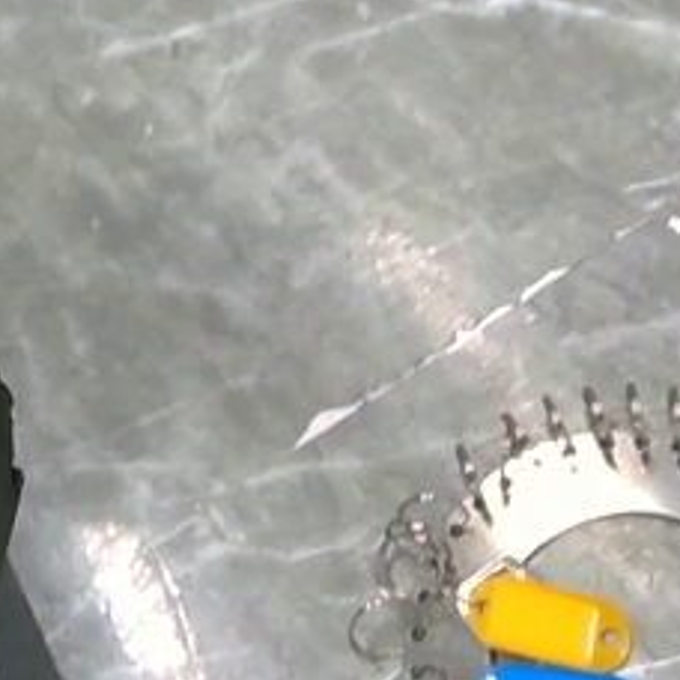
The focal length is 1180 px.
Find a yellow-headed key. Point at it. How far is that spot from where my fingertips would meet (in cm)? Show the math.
Where the fingertips would meet: at (346, 399), depth ≈ 14.9 cm
Yellow-headed key: at (529, 618), depth ≈ 35.0 cm
Forward = object depth - fingertip depth = 35.0 - 14.9 = 20.1 cm
Right of the fingertips ≈ 4.7 cm
Down from the fingertips ≈ 9.1 cm
Straight-line distance = √(forward² + right² + down²) = √(20.1² + 4.7² + 9.1²) = 22.6 cm
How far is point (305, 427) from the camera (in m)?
0.399
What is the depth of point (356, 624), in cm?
36.5
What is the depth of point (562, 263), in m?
0.411
